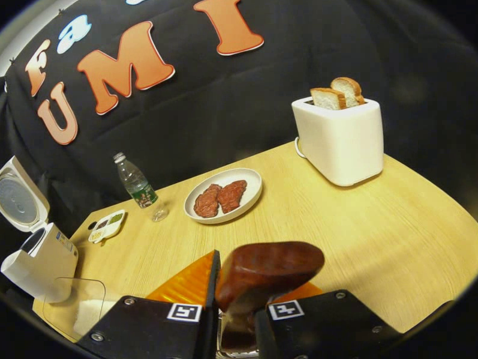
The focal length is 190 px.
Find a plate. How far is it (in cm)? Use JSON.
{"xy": [235, 174], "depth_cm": 53.6}
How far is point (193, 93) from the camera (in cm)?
61.3
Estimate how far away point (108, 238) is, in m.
0.515
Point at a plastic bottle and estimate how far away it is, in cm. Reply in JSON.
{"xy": [134, 180], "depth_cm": 45.6}
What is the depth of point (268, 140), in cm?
67.9
